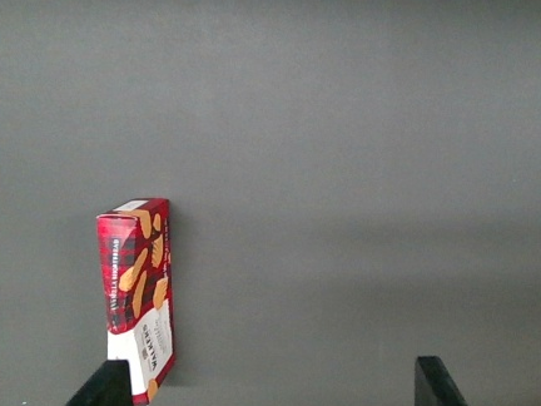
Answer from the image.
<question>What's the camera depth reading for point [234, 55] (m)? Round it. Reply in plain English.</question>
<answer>In camera coordinates, point [234, 55] has a depth of 0.52 m.</answer>
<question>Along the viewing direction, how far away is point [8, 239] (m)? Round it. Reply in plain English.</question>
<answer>Looking through the camera, point [8, 239] is about 0.57 m away.</answer>
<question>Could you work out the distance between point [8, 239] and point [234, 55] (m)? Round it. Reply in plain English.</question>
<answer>The segment joining point [8, 239] and point [234, 55] has a length of 0.33 m.</answer>
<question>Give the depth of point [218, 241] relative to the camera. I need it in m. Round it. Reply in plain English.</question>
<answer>Point [218, 241] lies at roughly 0.56 m from the camera.</answer>
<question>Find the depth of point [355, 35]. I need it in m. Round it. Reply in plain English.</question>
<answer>The camera sees point [355, 35] at a depth of 0.51 m.</answer>
